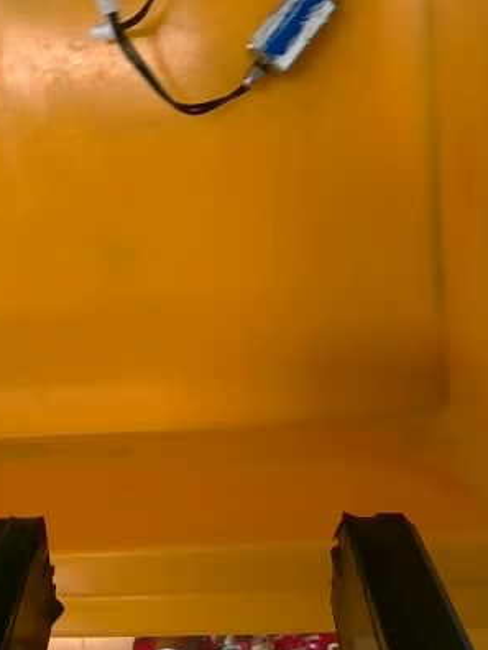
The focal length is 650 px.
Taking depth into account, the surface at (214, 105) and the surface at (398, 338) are 108 millimetres apart.
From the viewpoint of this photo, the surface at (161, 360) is 250 millimetres away.
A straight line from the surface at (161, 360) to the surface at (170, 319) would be 17 millimetres long.
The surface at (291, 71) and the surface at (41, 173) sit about 97 millimetres from each other.
